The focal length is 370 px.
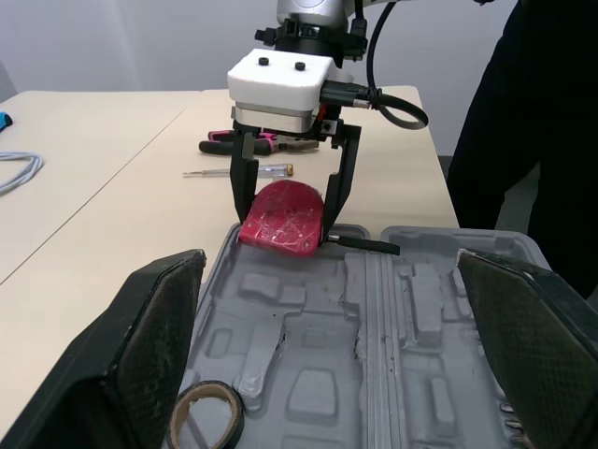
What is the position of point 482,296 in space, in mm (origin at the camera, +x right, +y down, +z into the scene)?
(44, 18, 88)

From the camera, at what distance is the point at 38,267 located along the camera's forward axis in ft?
1.04

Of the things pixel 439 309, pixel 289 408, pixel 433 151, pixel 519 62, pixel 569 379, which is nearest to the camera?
pixel 569 379

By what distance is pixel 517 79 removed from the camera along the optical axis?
57.7cm

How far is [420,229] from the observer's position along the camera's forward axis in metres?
0.30

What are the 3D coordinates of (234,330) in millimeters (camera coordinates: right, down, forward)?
(-44, 72, 247)

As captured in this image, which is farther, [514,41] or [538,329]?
[514,41]

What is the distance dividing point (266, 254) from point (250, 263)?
0.02 metres

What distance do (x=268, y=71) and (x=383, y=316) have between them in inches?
6.41

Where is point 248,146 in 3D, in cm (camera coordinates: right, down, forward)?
(-3.5, -5.3, 25.5)

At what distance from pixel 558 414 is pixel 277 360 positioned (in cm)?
18.4

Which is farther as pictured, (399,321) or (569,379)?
(399,321)

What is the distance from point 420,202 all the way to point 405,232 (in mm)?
82

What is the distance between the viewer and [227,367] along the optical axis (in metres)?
0.23

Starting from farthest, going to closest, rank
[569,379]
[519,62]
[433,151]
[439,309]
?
[519,62], [433,151], [439,309], [569,379]

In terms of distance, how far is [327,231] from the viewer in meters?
0.27

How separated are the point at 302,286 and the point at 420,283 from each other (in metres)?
0.09

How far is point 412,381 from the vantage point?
8.42 inches

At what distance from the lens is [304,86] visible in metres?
0.17

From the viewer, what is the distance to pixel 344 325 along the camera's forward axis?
24.8 centimetres

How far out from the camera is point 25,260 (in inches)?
12.90

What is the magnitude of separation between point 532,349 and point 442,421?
15.3 cm

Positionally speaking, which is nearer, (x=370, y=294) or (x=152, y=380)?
(x=152, y=380)
